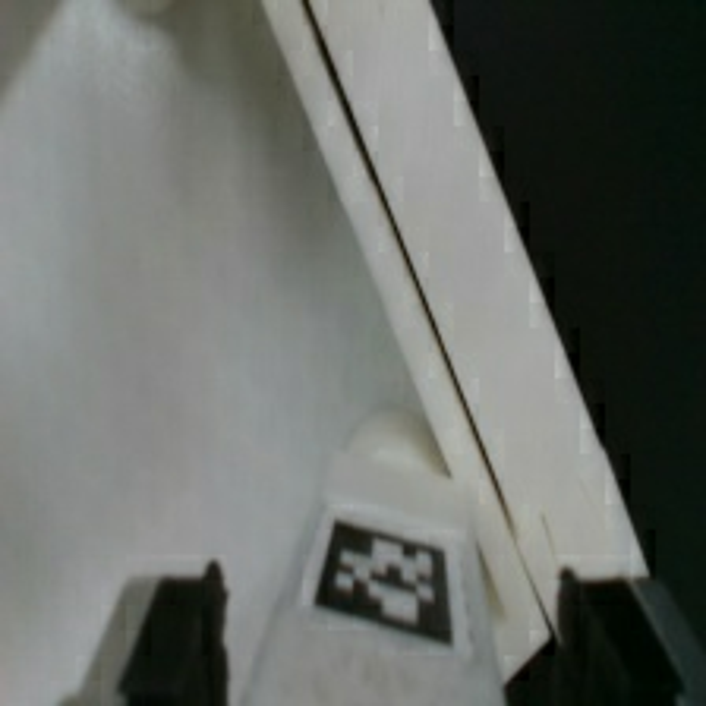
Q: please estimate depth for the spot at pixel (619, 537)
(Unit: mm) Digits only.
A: 107
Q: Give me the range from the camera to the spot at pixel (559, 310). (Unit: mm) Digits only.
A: 132
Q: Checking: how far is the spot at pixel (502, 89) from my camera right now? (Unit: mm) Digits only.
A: 129
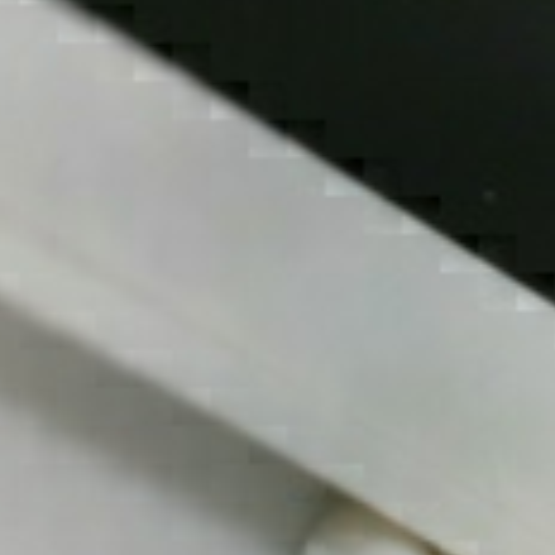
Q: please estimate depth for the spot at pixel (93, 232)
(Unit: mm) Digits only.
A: 121
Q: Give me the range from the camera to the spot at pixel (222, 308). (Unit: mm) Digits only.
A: 120
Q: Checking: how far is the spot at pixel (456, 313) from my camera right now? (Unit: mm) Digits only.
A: 119
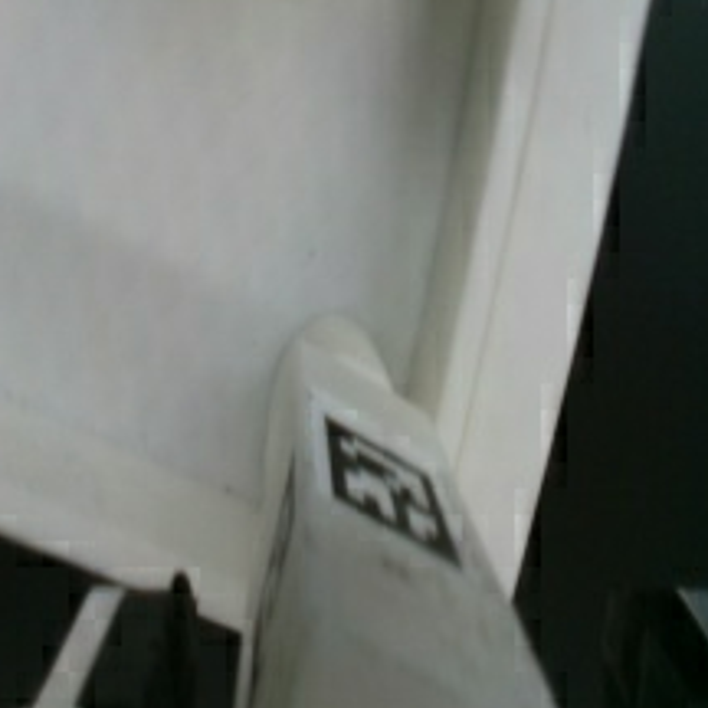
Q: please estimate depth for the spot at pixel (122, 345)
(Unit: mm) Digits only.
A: 135
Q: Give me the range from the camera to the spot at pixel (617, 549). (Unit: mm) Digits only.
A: 162
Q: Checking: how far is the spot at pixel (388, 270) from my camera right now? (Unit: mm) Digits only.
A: 140
